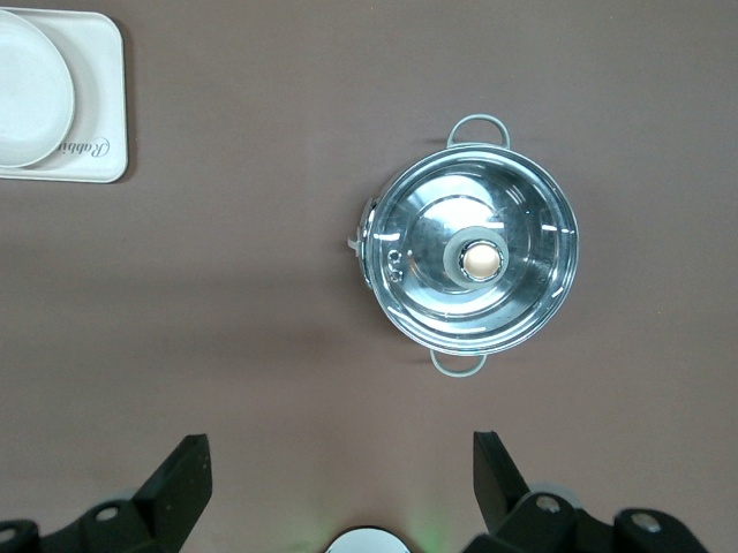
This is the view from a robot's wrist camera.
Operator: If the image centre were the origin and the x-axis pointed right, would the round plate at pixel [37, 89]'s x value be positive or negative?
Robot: negative
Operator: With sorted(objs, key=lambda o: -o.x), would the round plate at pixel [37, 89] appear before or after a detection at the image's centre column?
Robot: after
